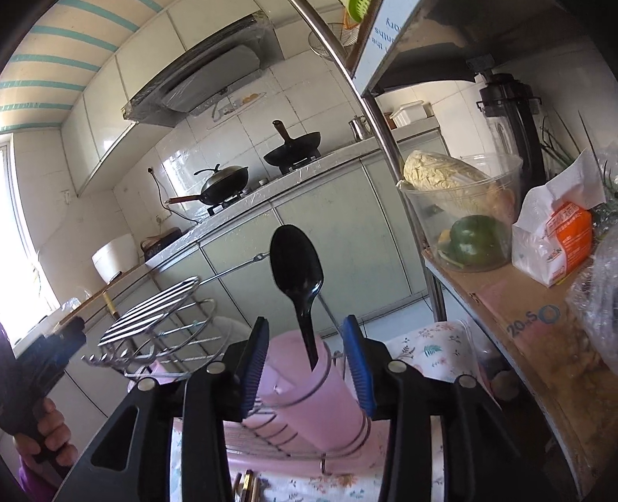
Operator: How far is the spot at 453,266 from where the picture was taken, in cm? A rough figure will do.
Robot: 36 cm.
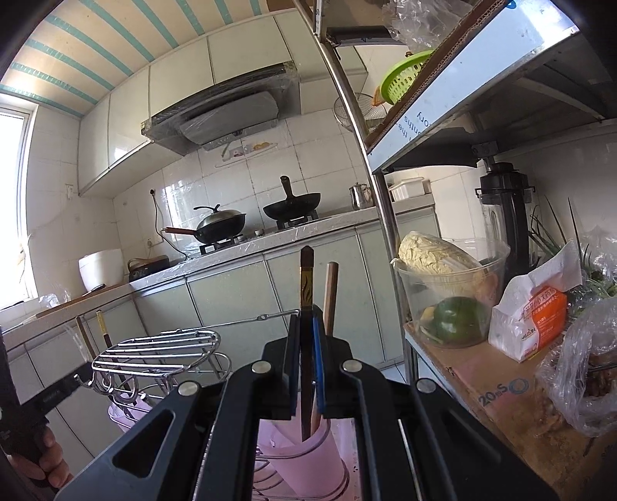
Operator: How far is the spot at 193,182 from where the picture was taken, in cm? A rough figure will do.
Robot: 146 cm.
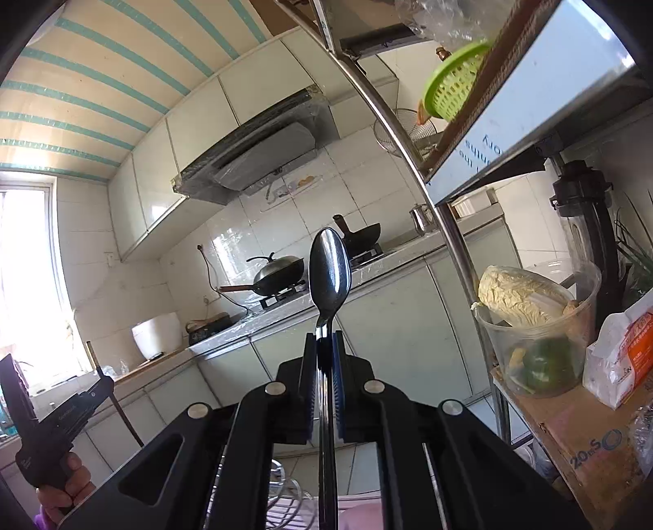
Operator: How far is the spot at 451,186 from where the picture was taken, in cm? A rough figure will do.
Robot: 29 cm.
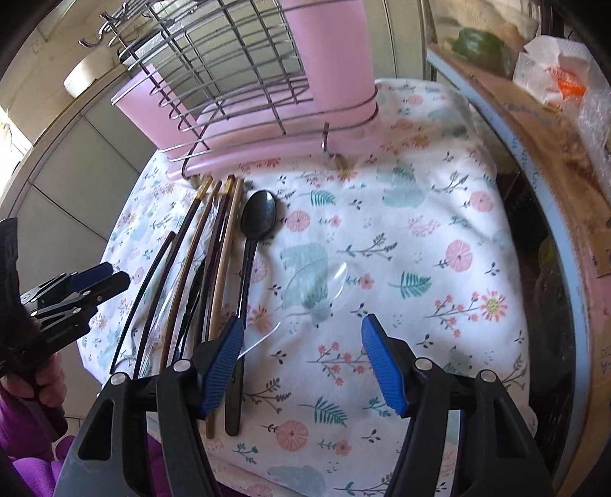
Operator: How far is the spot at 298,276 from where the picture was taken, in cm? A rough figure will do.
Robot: 18 cm.
